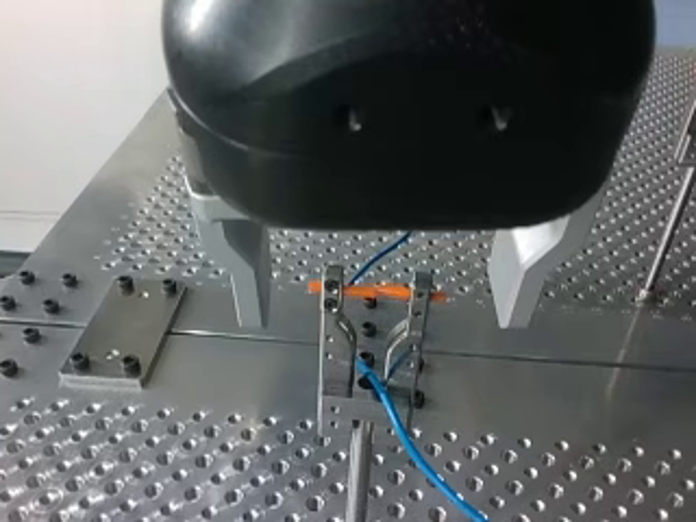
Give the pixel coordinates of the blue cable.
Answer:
(399, 418)

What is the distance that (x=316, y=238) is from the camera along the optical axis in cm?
52.8

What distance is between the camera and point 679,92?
838 mm

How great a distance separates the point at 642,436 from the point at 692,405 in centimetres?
4.5

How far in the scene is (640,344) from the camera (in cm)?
43.5

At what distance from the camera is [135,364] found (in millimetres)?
386

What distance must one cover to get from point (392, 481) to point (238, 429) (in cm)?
8.9

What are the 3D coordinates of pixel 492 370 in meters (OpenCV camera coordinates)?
(0.089, 0.068, 0.408)

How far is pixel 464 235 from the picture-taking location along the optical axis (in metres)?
0.538

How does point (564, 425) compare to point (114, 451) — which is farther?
point (564, 425)

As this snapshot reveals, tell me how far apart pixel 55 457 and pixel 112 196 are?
0.929 ft

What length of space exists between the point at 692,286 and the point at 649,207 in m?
0.118

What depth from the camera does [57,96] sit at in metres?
1.608

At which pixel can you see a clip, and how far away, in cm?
[373, 346], 42.2 cm

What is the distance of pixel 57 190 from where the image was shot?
1.763 metres

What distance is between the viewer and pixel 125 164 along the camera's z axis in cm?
62.2

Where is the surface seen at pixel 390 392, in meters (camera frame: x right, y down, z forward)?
(0.014, 0.044, 0.219)

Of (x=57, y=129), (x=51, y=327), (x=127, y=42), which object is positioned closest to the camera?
(x=51, y=327)

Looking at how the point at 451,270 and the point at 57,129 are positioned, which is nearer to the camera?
the point at 451,270
